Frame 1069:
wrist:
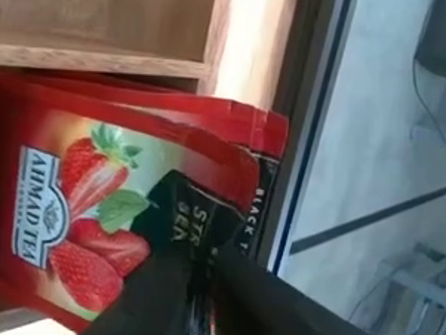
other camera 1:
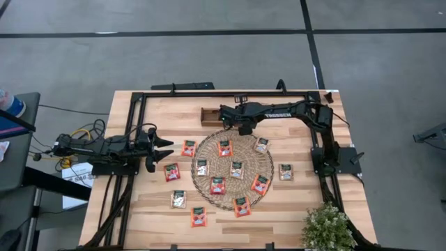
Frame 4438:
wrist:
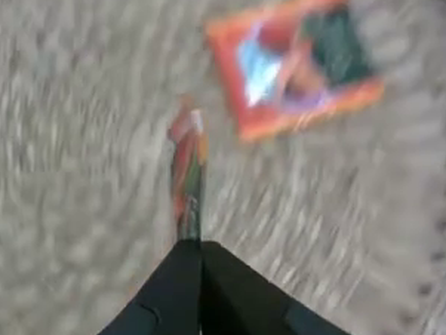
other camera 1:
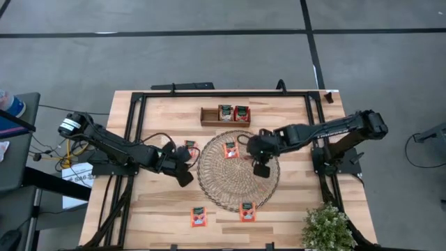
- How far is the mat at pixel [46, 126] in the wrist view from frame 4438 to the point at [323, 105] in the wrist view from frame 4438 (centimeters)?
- roughly 14.8 centimetres
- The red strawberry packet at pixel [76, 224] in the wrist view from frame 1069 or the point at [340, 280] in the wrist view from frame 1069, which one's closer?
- the red strawberry packet at pixel [76, 224] in the wrist view from frame 1069
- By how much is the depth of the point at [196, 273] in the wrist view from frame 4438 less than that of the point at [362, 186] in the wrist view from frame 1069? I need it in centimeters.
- 243.9 centimetres
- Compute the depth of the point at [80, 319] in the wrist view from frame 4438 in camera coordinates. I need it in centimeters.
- roughly 23.5 centimetres
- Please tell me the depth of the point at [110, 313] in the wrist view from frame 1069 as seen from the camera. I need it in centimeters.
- roughly 6.9 centimetres
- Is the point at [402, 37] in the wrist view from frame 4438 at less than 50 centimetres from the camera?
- yes
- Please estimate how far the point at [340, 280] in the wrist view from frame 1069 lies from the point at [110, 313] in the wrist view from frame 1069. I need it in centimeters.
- roughly 277.8 centimetres
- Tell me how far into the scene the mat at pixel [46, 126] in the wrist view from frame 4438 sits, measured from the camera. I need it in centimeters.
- roughly 24.8 centimetres
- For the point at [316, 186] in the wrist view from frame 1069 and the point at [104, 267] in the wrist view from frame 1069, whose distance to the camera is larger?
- the point at [316, 186] in the wrist view from frame 1069
